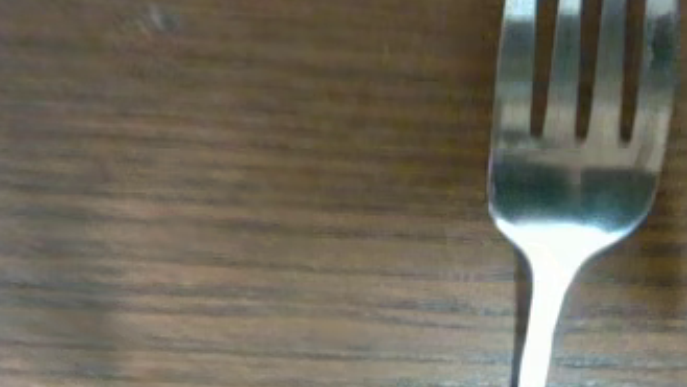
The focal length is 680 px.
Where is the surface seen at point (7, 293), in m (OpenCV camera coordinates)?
(-0.054, 0.017, 0.117)

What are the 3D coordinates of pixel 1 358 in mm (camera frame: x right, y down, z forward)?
(-56, 28, 119)

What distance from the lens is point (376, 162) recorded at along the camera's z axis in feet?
0.360

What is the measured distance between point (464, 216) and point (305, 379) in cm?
3.9

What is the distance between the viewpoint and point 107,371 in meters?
0.118

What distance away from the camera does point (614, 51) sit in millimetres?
100

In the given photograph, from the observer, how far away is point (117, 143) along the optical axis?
0.112m

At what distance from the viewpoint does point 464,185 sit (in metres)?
0.109

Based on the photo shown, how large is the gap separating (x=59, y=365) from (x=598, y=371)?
92 mm

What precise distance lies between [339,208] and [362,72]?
0.022m

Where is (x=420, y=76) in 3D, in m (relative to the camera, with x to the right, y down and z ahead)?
(0.012, -0.018, 0.107)

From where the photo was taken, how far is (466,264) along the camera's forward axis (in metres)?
0.111

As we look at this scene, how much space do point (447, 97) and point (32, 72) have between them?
2.49 inches

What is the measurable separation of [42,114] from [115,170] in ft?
0.044

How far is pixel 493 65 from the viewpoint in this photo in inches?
4.19

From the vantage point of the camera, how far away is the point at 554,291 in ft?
0.350

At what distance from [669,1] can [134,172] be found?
0.087m

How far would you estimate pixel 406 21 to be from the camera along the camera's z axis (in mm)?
107
